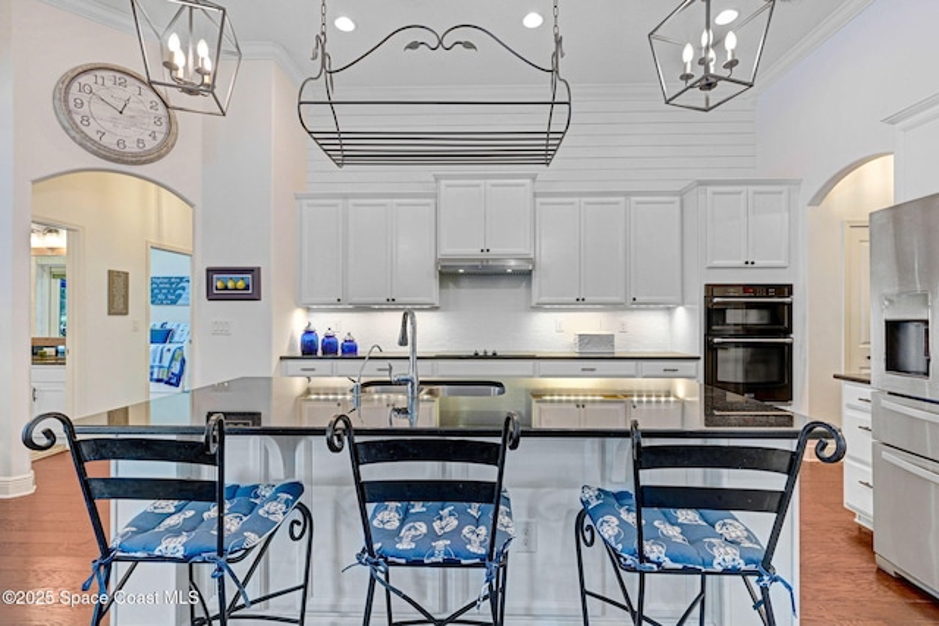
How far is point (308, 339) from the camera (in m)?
4.785
